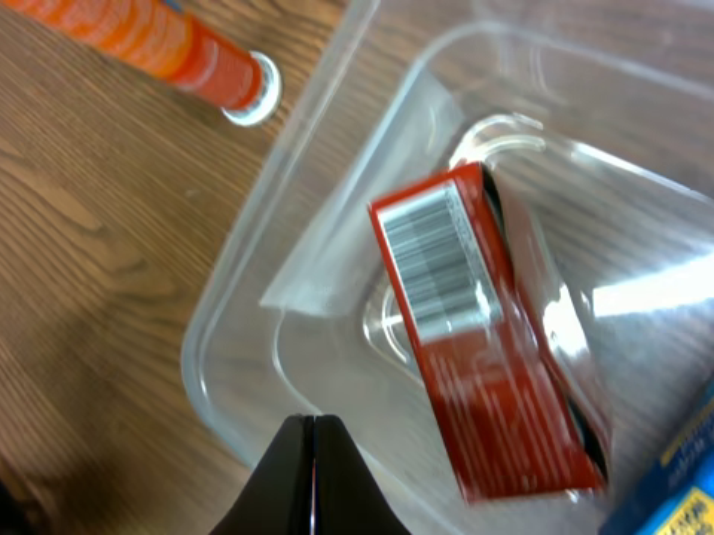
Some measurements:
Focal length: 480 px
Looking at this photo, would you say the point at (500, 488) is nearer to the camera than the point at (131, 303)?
yes
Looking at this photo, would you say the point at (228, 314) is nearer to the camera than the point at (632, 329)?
no
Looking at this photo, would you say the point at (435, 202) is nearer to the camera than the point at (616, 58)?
yes
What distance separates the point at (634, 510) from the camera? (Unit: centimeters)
The depth is 16.3 centimetres.
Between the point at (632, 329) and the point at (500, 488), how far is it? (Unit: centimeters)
That's roughly 10.2 centimetres.
